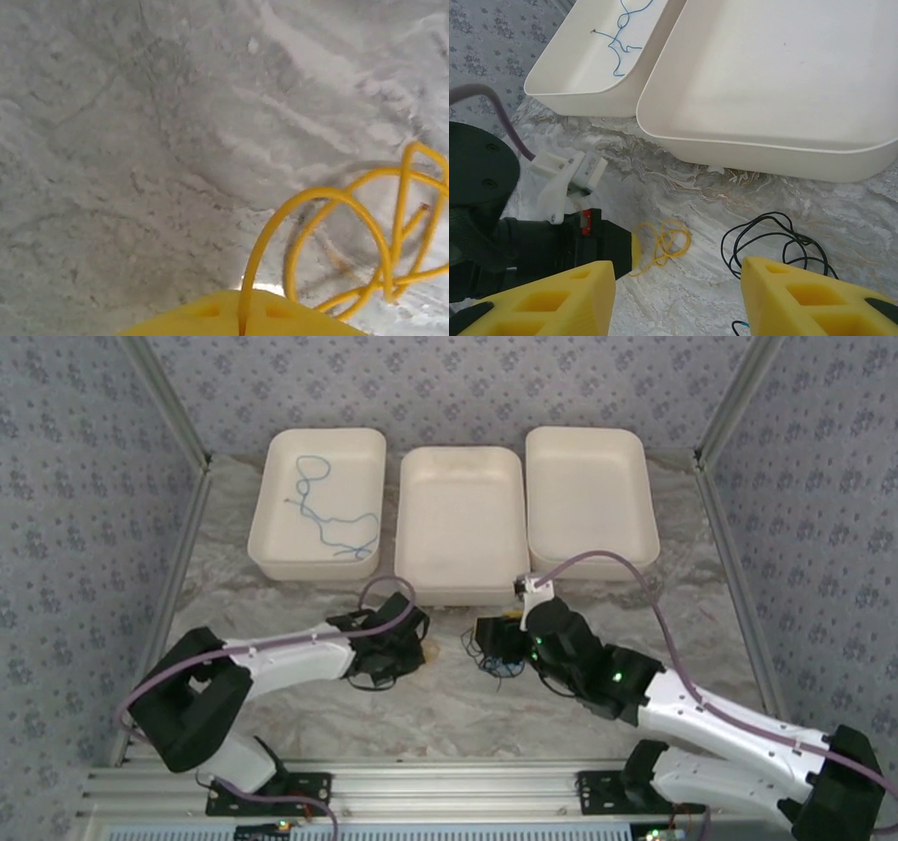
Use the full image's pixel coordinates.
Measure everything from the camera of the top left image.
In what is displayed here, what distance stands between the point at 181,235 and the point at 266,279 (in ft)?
0.079

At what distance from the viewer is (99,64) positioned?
0.082 metres

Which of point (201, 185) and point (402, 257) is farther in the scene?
point (402, 257)

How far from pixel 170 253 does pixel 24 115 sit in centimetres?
4.0

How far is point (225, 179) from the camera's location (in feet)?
0.312

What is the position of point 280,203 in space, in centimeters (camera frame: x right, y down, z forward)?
(1.3, 0.8, 10.1)

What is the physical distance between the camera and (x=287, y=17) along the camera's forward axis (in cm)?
9.0

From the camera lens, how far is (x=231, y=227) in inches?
3.88

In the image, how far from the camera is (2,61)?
7.7cm

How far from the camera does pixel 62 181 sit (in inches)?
3.36

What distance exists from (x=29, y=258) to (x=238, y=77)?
0.055 metres

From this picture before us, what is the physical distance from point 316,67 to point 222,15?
0.024 m

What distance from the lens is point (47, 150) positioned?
0.083 metres

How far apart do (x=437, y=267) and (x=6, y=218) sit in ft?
0.348

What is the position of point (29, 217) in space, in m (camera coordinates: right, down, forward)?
(-0.037, 0.009, 0.085)

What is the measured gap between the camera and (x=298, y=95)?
9.5cm

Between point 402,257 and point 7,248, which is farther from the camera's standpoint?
point 402,257

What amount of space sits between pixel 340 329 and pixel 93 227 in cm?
5.0

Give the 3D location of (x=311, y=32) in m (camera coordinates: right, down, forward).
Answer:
(0.018, -0.029, 0.092)

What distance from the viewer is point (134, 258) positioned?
9.4cm

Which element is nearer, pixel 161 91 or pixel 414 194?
pixel 161 91
